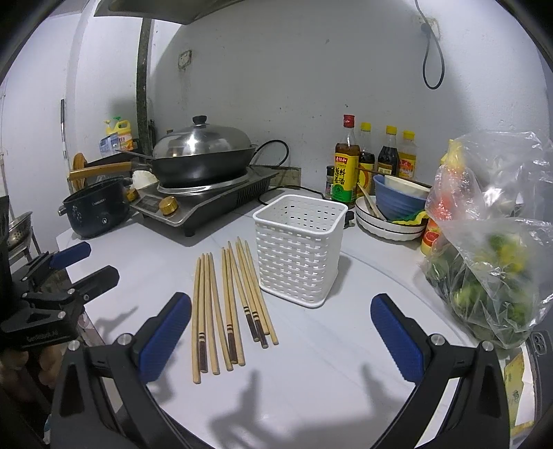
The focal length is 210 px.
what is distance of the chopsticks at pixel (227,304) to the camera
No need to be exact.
about 27 centimetres
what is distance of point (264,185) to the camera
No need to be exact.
about 63 centimetres
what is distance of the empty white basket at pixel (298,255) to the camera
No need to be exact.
about 24 centimetres
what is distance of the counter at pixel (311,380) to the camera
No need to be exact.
about 18 centimetres
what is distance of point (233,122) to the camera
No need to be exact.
about 75 centimetres
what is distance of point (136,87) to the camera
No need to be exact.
about 83 centimetres
